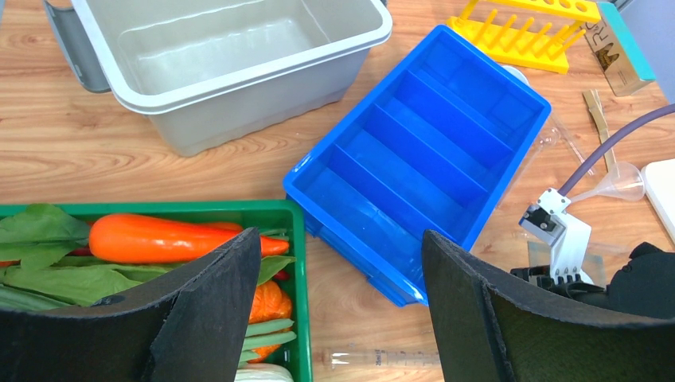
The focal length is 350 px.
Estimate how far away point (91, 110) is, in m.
0.420
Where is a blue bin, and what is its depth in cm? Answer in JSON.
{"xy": [408, 170], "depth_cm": 47.9}
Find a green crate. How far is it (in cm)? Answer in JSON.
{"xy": [263, 214], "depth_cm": 37.0}
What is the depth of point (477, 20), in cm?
64.4
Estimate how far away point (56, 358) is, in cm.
4.6
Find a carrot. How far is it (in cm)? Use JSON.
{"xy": [132, 239], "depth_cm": 30.2}
